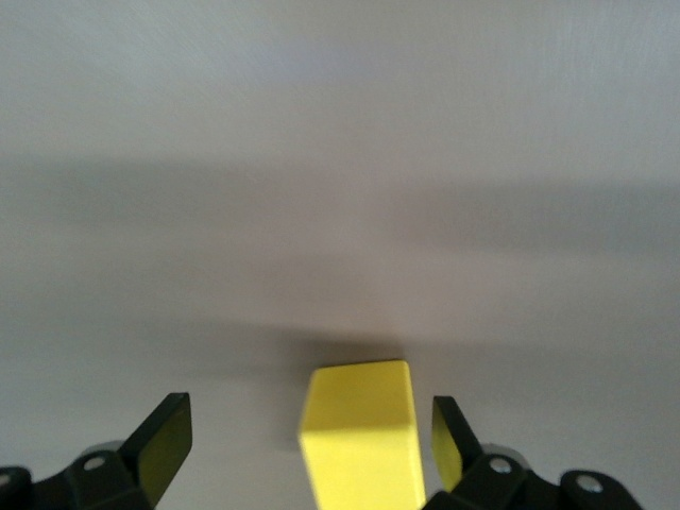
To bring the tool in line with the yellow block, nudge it right.
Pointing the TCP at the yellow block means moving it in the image down.
